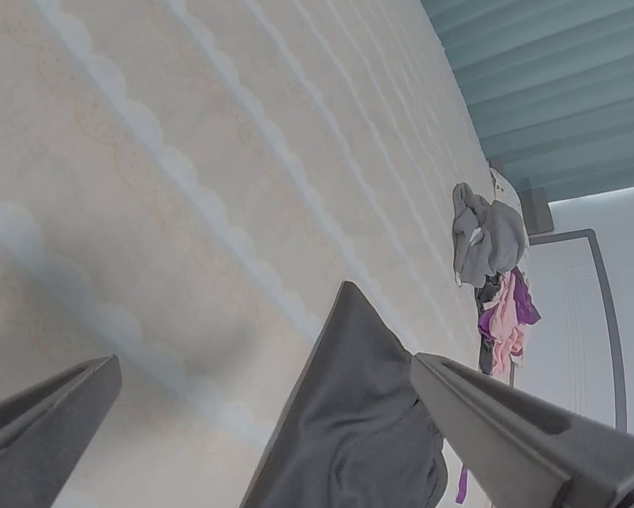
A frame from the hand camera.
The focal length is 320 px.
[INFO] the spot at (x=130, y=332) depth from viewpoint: 12.4 cm
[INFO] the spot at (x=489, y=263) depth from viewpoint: 55.7 cm
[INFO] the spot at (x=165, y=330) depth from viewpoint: 13.8 cm
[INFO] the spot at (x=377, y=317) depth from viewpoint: 29.1 cm
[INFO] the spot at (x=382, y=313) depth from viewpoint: 31.4 cm
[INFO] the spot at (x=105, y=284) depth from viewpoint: 11.7 cm
